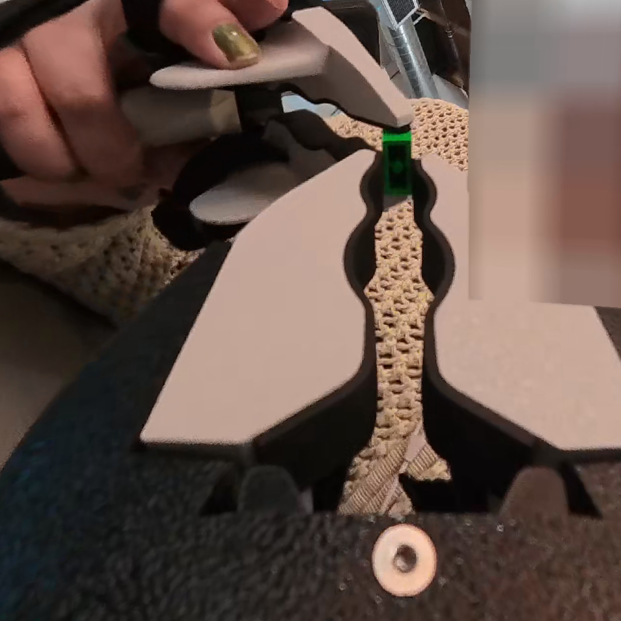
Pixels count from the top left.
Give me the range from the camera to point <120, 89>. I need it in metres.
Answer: 0.179 m
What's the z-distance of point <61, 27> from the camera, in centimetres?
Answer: 16.7 cm
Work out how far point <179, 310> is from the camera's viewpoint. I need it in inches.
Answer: 3.5 in
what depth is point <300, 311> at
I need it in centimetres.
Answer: 8.5 cm
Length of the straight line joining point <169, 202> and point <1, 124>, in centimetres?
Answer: 5.5 cm
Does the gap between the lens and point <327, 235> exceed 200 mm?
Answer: no
